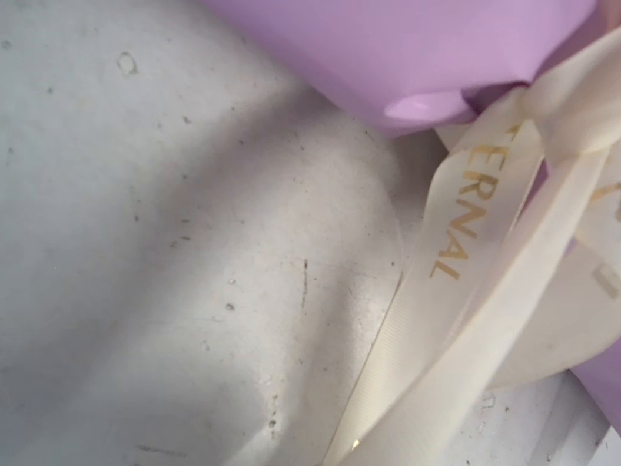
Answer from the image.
1. Depth estimate for the spot at (222, 464), please.
10.6 centimetres.
2. Please identify which of the spot at (390, 229) and the spot at (53, 366) is nearest the camera.
The spot at (53, 366).
3. Now determine: the spot at (370, 241) or the spot at (521, 422), which is farther from the camera?
The spot at (521, 422).
4. How far is it from the spot at (53, 366) over to the spot at (521, 422)?
17.6 centimetres.
5. How far does the spot at (222, 464) sit from the spot at (390, 229)?
8.2 centimetres.
6. How much distance separates the camera from the spot at (502, 400)?
15.9 centimetres.
7. From the camera, how far is the spot at (509, 401)?
16.1 centimetres.
